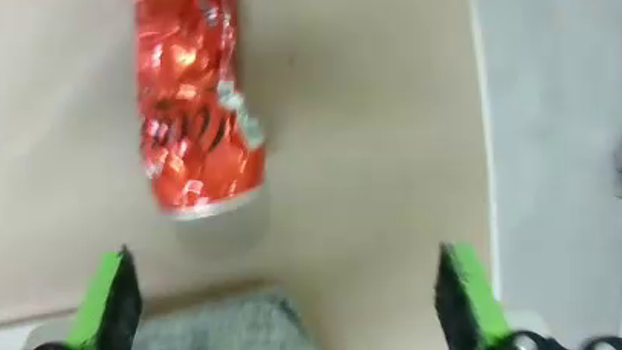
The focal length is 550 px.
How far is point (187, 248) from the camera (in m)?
0.29
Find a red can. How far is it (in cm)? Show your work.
Pixel: (190, 103)
Opposite edges: (137, 68), (236, 51)
Apparent size = sqrt((236 - 137)^2 + (68 - 51)^2) = 100 px
Real size ≈ 4.4 cm
Depth = focal length * real size / apparent size = 550 * 4.4 / 100 = 24.2 cm
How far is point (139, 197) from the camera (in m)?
0.28
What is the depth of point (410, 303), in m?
0.31
